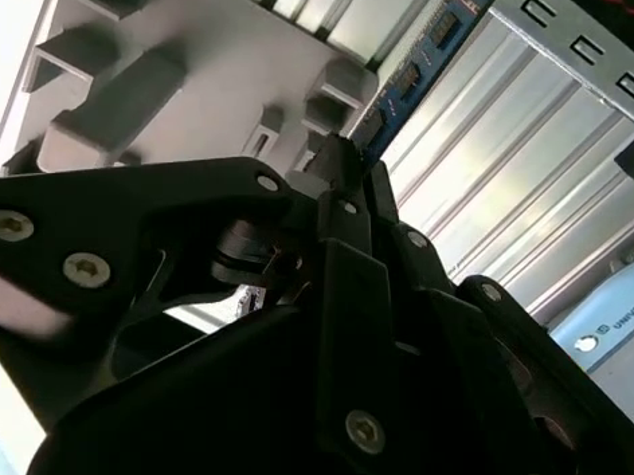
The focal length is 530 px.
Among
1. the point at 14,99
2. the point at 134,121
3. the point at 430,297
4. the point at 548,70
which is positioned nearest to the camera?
the point at 430,297

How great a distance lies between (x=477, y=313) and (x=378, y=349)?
0.103ft

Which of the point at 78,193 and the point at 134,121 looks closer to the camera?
the point at 78,193

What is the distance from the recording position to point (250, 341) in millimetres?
81

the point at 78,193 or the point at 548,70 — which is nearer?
the point at 78,193

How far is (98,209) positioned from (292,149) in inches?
11.73

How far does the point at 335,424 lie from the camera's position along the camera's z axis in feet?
0.22

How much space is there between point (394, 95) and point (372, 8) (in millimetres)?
203

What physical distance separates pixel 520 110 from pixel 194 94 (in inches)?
8.78

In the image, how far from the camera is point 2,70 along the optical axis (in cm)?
36.1

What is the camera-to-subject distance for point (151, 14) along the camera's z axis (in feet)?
1.08

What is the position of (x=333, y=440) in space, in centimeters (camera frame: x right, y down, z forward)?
(0.2, 2.4, 6.5)

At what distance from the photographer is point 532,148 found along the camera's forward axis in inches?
14.75

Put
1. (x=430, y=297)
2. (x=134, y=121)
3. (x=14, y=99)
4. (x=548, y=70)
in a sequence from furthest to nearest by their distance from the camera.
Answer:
1. (x=14, y=99)
2. (x=548, y=70)
3. (x=134, y=121)
4. (x=430, y=297)

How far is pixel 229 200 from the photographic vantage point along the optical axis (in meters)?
0.11

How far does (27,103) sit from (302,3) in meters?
0.21

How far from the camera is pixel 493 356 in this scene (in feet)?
0.31

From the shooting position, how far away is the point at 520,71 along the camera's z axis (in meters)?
0.34

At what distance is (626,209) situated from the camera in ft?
1.30

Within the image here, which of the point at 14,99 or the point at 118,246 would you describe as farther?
the point at 14,99

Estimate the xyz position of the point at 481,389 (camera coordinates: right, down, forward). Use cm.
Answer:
(2.6, 2.4, 8.4)

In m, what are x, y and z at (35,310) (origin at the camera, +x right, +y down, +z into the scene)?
(-0.037, 0.010, 0.070)

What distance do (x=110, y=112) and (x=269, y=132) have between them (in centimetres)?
11.3
